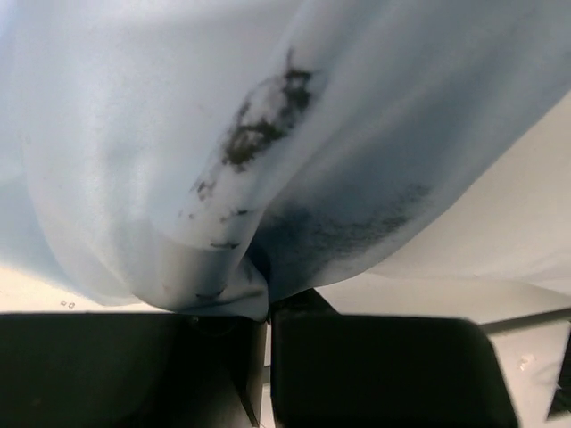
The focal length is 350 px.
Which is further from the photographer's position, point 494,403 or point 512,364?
point 512,364

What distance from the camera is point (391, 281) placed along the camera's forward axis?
0.28 meters

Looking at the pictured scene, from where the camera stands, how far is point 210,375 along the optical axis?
54 millimetres

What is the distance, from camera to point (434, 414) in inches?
1.14

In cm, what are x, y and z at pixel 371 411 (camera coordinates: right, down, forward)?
(0.7, 1.6, 2.9)

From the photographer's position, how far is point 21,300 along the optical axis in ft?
0.75

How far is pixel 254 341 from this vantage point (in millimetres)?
100

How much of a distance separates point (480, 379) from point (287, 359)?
18mm

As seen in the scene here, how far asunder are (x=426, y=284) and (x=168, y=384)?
0.28m

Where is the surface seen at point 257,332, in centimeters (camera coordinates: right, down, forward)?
(-0.8, 3.4, 10.5)

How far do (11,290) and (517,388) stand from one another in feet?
1.43

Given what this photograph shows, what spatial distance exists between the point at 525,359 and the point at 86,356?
1.323 feet

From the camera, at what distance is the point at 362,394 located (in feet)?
0.10

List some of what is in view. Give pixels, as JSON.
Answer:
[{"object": "pillowcase", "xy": [178, 135]}]

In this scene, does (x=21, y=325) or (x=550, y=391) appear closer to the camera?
(x=21, y=325)

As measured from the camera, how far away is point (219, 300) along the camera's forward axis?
90 mm

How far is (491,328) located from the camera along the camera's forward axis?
1.021 ft

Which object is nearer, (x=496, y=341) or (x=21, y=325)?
(x=21, y=325)
